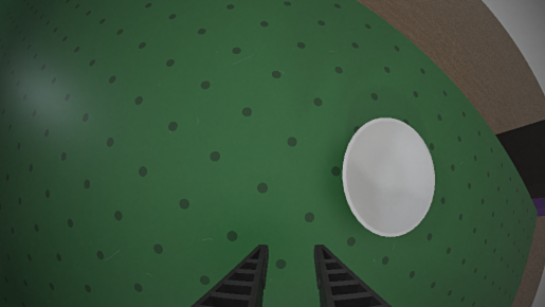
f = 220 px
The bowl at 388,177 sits 19 cm from the camera.
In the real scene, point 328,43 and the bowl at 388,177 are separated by 15 cm, point to point.
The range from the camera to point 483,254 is 19 cm.
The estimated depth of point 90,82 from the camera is 17 cm.
